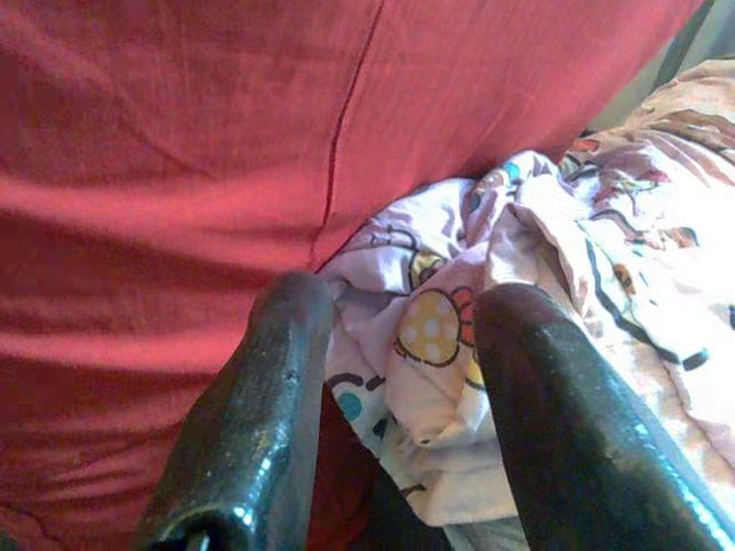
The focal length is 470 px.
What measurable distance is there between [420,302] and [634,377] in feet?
0.597

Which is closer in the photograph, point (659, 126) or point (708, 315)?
point (708, 315)

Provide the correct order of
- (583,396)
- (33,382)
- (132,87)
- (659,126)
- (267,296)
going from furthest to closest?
1. (659,126)
2. (33,382)
3. (132,87)
4. (267,296)
5. (583,396)

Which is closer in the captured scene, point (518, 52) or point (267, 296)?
point (267, 296)

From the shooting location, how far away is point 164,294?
272 mm

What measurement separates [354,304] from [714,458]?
0.319 m

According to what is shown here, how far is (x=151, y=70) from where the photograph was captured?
0.179 meters

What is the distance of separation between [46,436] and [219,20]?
0.275 meters

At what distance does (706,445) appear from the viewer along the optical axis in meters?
0.356

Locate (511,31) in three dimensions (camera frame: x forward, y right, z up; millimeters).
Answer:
(347, 112, 187)

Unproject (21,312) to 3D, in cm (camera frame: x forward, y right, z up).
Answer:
(21.6, -16.1, -1.7)

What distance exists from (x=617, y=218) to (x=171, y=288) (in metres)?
0.576

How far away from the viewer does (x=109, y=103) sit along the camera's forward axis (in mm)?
177

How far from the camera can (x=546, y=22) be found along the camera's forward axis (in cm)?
37.3

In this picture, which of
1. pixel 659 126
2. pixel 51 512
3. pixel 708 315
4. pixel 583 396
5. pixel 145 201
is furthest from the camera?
pixel 659 126

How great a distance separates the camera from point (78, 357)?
0.837 feet

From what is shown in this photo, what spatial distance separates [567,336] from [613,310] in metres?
0.351

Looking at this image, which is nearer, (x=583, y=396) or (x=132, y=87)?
(x=583, y=396)

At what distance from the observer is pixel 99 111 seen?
0.177 meters

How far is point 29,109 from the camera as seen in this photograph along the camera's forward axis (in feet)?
0.531

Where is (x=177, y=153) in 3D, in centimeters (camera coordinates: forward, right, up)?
(21.2, -8.6, 5.7)

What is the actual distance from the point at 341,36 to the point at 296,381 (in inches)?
8.25

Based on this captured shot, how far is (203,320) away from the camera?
32.1 cm
